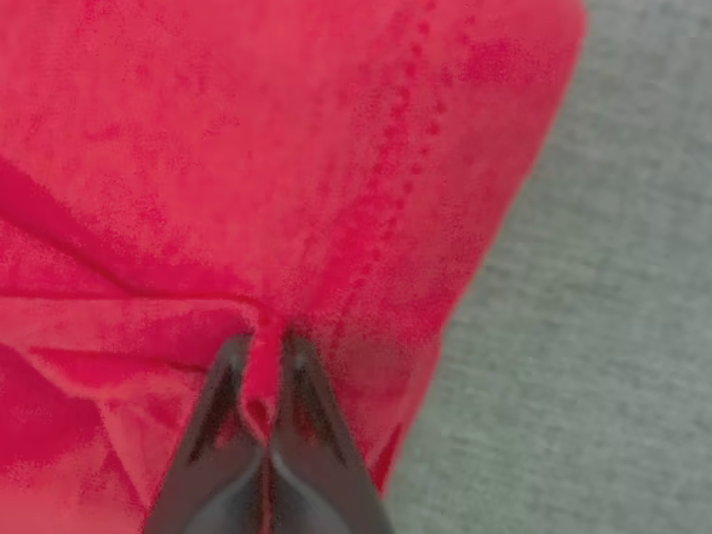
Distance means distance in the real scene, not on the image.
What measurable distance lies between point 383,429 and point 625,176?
52mm

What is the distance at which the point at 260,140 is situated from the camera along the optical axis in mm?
105

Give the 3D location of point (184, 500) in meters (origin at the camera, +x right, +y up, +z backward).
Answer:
(-0.018, -0.025, -0.071)

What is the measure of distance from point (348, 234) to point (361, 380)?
0.023 meters

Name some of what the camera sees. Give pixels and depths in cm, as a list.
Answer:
- stitched hem [400,164]: 10.3 cm

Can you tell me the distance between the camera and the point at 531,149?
0.107 meters

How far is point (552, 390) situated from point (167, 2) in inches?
3.27

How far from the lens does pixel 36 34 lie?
104 mm

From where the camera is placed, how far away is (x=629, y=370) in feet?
0.370

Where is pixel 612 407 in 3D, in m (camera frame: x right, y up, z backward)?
(0.039, -0.022, -0.114)

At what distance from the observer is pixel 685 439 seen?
4.48 inches

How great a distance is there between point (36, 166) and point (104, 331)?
0.029 m

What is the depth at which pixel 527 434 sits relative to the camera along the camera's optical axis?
0.114 meters

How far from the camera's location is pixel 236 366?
0.097m

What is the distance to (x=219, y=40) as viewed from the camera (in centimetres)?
10.3
